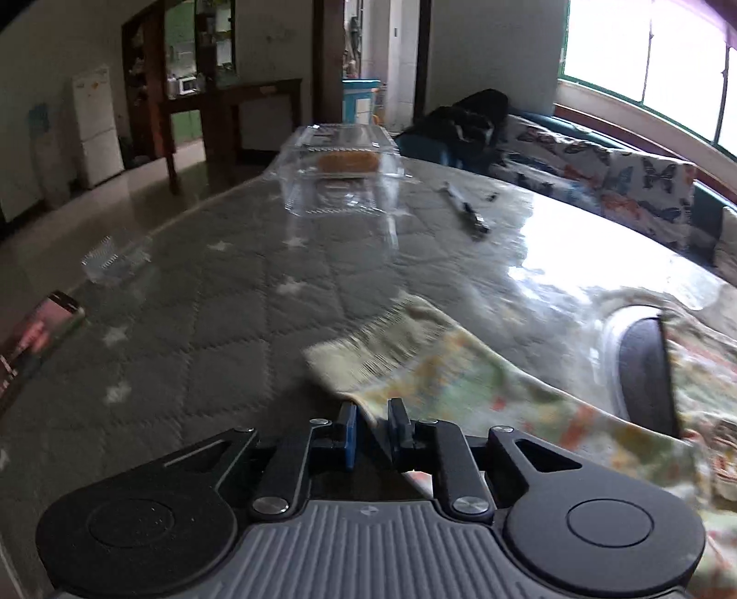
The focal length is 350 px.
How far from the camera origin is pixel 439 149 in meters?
1.237

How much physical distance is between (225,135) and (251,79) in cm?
54.8

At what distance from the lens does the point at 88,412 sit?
0.156 m

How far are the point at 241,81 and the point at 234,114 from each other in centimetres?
30.0

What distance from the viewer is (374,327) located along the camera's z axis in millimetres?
226

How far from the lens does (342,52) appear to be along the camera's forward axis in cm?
205.6

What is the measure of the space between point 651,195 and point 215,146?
325.3 cm

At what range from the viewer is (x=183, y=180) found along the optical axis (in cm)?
259.1

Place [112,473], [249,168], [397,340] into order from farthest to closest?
[249,168]
[397,340]
[112,473]

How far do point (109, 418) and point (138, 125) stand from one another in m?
4.721

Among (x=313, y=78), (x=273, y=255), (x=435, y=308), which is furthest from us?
(x=313, y=78)

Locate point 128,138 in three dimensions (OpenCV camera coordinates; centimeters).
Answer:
(-306.9, -213.8, 324.7)

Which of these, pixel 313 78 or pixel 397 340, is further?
pixel 313 78

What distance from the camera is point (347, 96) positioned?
9.062 ft

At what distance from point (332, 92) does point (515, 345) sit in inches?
101.04

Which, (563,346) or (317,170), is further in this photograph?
(317,170)

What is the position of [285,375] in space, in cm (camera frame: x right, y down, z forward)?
(-4.9, 4.4, 19.2)

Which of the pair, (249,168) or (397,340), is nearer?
(397,340)

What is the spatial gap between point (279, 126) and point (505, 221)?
2545mm

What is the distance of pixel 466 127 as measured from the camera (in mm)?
1275

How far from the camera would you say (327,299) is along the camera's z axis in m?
0.249

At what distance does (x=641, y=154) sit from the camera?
3.994 feet

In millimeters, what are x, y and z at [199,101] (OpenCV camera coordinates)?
(-1133, -1362, 1829)
